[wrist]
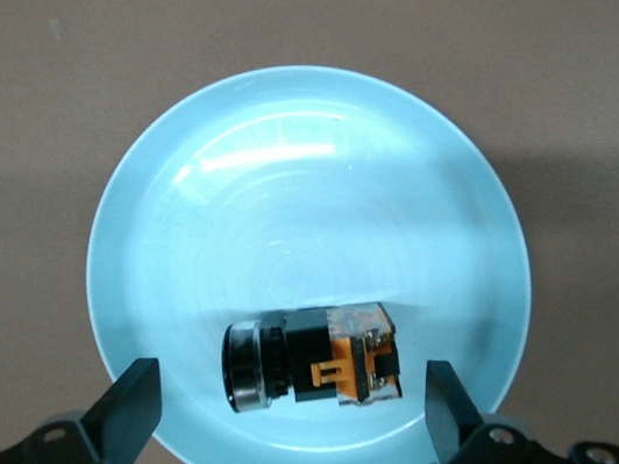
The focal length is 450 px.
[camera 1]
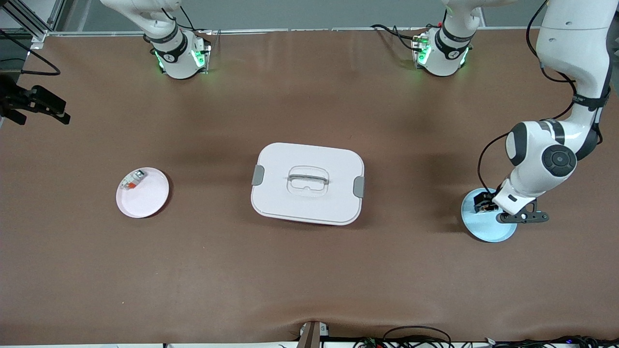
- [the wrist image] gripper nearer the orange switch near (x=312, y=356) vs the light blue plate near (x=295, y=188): The orange switch.
